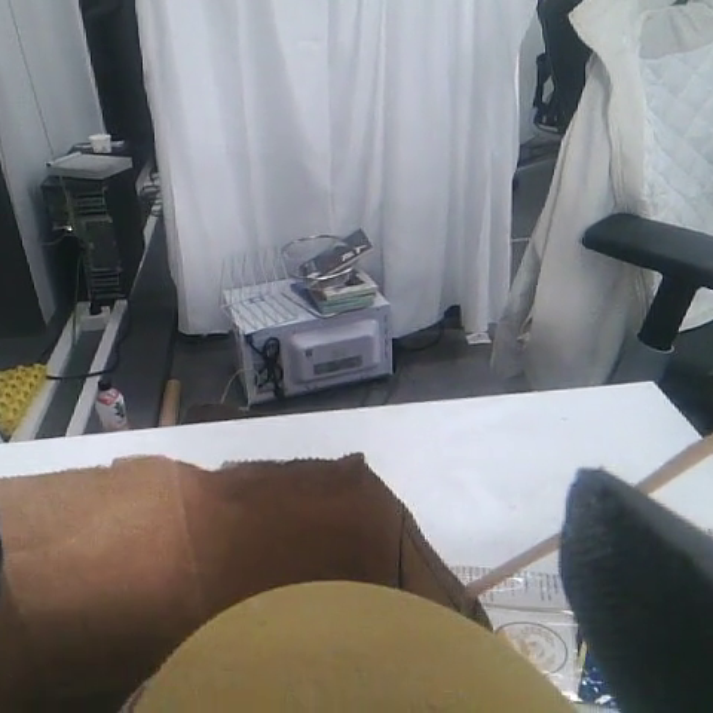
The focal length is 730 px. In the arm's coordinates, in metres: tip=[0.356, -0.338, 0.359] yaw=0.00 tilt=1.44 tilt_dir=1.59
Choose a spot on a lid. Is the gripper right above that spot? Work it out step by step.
Lid: at (351, 654)
Spot straight below the gripper: (316, 676)
Gap right in the picture ≈ 0.007 m
Gap up in the picture ≈ 0.005 m
Picture right, in the arm's axes = (cos(yaw), sin(yaw)) = (cos(0.00), sin(0.00)) = (1.000, 0.000)
Picture up, in the arm's axes = (-sin(yaw), cos(yaw)) = (0.000, 1.000)
Move = gap right × picture right + gap up × picture up = 0.007 × (1.000, 0.000) + 0.005 × (0.000, 1.000) = (0.007, 0.005) m
Target = tip + move = (0.356, -0.338) + (0.007, 0.005) = (0.363, -0.333) m
Distance to move = √(0.007² + 0.005²) = 0.009 m
Lined up (within 0.02 m)? 0.009 < 0.02, so yes
